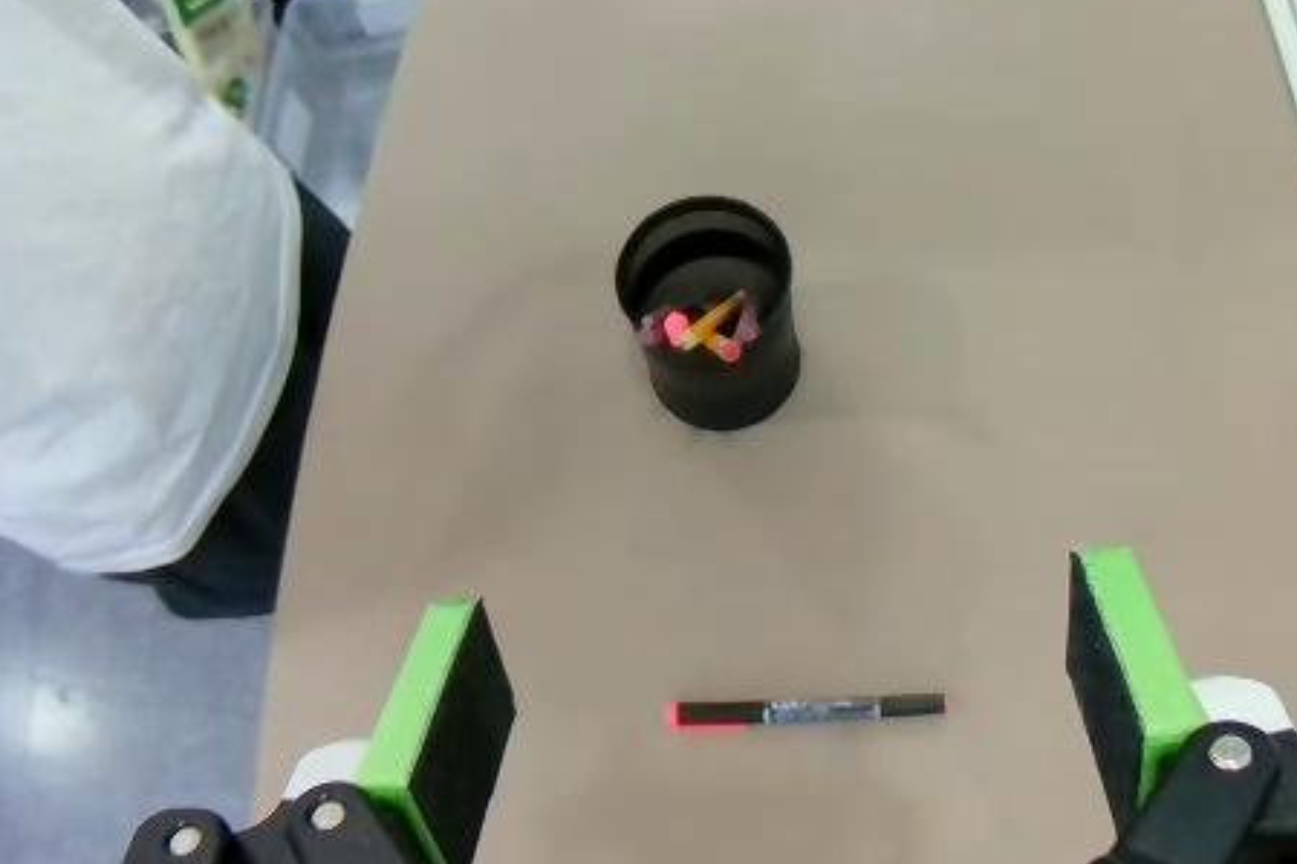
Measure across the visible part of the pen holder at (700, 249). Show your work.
Actual span ≈ 11.9 cm
Edges: (696, 197), (717, 427)
Span in the image = sqrt((717 - 696)^2 + (427 - 197)^2) = 231 px
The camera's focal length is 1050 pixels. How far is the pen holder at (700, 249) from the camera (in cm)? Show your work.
Depth = focal length * actual span / span in the image = 1050 * 11.9 / 231 = 54.1 cm
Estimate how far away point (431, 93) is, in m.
0.671
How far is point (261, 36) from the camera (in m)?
1.788
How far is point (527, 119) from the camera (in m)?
0.655
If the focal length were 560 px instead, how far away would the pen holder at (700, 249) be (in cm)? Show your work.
Depth = focal length * actual span / span in the image = 560 * 11.9 / 231 = 28.8 cm
